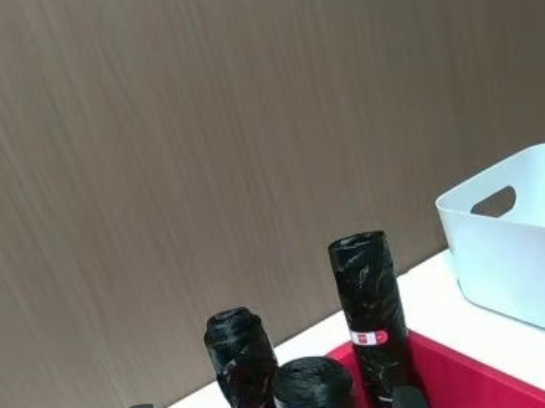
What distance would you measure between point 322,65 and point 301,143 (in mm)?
85

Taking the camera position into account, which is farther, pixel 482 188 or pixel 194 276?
pixel 482 188

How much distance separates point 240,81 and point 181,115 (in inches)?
2.76

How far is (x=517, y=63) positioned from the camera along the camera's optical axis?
75.4 cm

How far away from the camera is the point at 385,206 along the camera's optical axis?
69.2cm

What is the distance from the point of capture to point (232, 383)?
15.03 inches

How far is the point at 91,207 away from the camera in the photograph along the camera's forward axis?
527 mm

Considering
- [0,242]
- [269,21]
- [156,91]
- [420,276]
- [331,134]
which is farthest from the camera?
[420,276]

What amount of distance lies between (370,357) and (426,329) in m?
0.18

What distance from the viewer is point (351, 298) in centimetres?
43.7

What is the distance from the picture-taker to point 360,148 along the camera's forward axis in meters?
0.66

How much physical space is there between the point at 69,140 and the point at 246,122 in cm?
17.4

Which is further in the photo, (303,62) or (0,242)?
(303,62)

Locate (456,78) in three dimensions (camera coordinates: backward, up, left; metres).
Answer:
(-0.710, 0.151, -0.221)

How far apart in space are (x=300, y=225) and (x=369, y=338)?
21.4 cm

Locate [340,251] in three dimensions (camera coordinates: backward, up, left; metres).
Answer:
(-0.440, -0.036, -0.051)

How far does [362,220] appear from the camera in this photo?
679mm

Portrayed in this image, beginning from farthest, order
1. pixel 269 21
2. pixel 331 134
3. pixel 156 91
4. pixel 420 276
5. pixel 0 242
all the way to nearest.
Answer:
pixel 420 276
pixel 331 134
pixel 269 21
pixel 156 91
pixel 0 242

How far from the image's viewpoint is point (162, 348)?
58.1 centimetres

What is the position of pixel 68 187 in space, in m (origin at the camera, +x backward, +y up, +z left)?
(-0.514, 0.015, 0.184)

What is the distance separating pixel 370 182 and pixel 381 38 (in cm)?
16.0

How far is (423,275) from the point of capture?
70.8 cm
